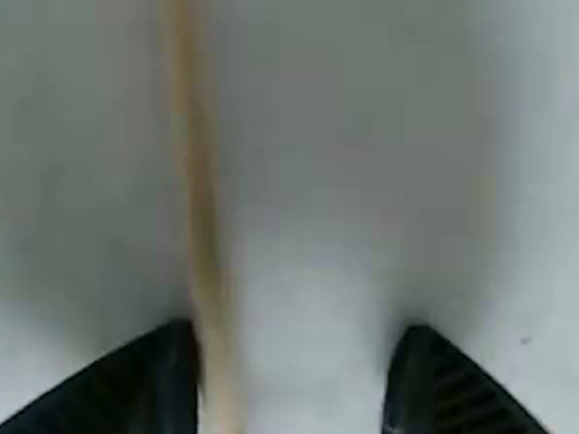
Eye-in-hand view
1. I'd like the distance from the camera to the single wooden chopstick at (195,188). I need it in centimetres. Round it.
11 cm.
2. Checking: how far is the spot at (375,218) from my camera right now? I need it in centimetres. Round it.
12 cm.
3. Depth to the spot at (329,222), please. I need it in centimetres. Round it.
12 cm.
